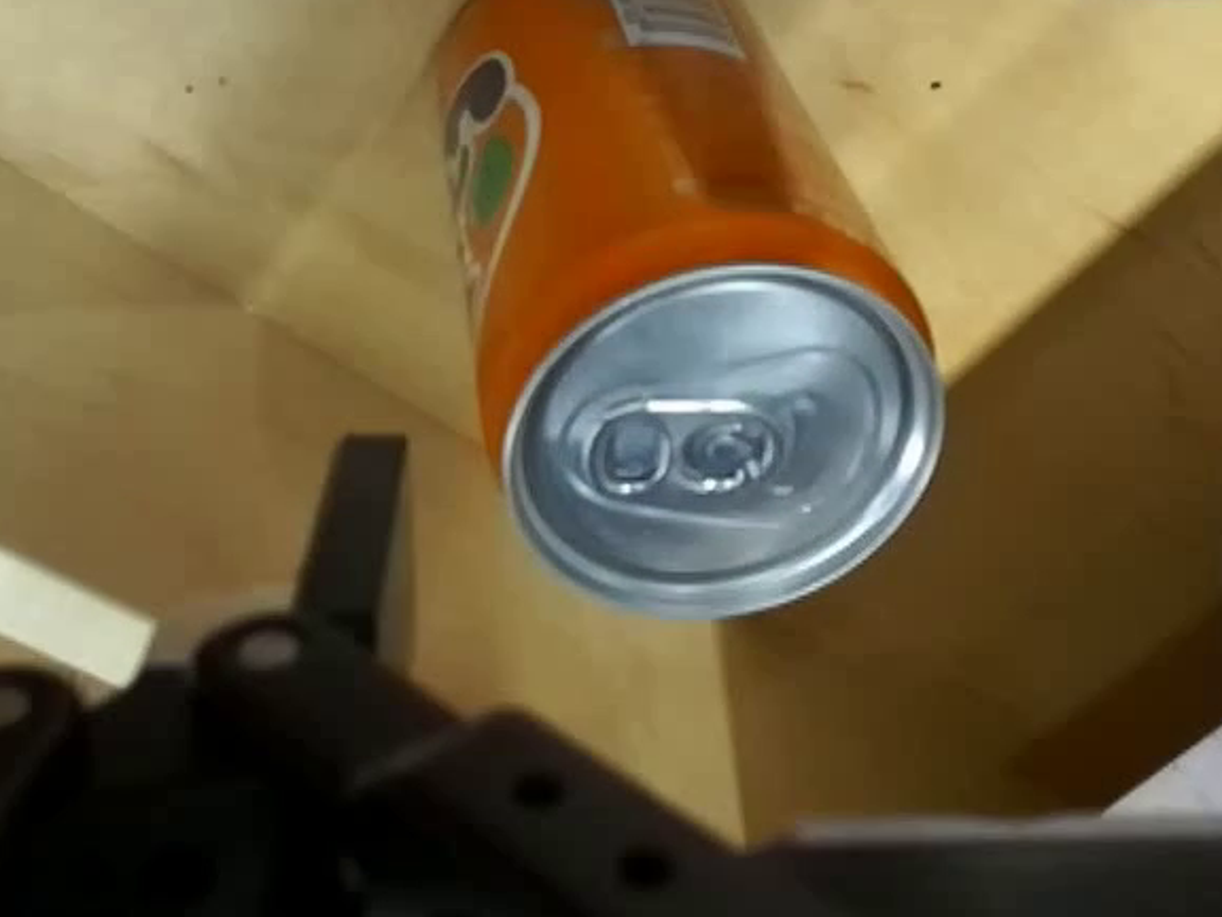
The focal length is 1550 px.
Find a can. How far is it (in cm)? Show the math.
Pixel: (707, 370)
Edges: (473, 348), (858, 202)
Span in pixels = √((858 - 473)² + (348 - 202)²) = 412 px
Real span ≈ 5.0 cm
Depth = focal length × real span / span in pixels = 1550 × 5.0 / 412 = 18.8 cm
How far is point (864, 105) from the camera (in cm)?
28.1
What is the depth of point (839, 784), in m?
0.315
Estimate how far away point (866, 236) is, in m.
0.187
